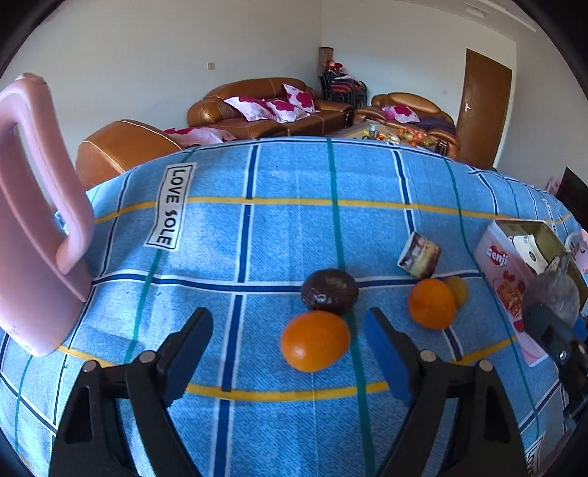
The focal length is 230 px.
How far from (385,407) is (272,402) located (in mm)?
66

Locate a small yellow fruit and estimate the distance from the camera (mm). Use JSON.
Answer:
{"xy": [456, 290], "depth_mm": 133}

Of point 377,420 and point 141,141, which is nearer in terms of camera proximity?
point 377,420

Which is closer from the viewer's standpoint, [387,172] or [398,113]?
[387,172]

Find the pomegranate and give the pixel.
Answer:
(553, 293)

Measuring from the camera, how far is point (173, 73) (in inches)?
55.99

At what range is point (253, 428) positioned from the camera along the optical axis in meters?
0.094

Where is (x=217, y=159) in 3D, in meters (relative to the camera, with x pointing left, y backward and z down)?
(0.072, -0.210, -0.094)

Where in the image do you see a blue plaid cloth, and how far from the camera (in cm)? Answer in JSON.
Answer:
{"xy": [257, 239], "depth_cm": 18.4}

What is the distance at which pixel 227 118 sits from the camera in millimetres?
1790

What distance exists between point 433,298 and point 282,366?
105 millimetres

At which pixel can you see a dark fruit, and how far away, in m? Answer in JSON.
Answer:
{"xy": [329, 290], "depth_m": 0.135}

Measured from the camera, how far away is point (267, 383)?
0.114m

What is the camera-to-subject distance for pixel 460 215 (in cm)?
20.1

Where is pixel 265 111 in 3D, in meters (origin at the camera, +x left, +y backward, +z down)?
(0.202, -1.751, -1.266)

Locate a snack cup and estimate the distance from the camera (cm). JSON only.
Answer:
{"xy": [420, 254], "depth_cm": 15.2}

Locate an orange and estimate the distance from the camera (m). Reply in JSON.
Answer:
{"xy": [315, 340], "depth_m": 0.109}

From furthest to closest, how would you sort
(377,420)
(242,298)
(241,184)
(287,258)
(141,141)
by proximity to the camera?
1. (141,141)
2. (241,184)
3. (287,258)
4. (242,298)
5. (377,420)

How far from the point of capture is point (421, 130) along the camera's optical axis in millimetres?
2223

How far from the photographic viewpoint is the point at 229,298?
0.513 feet

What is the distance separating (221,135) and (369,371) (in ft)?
4.394

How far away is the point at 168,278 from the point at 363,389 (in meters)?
0.160

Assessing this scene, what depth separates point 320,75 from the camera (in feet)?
9.578
